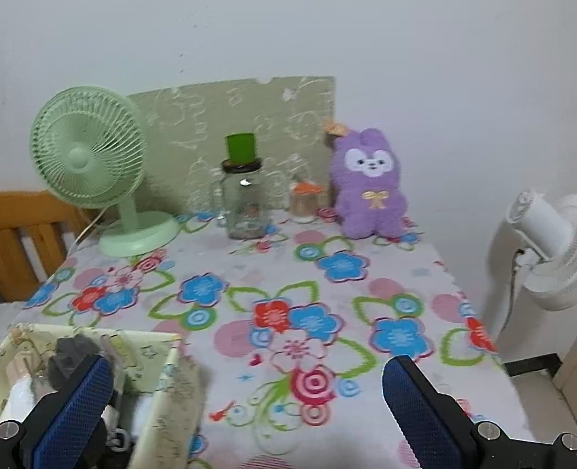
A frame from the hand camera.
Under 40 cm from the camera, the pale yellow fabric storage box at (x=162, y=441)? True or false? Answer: true
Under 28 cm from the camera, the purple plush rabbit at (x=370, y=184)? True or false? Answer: false
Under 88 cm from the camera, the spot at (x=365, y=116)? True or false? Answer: true
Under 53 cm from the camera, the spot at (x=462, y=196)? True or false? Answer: false
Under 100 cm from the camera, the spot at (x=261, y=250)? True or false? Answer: true
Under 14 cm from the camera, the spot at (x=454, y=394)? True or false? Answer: false
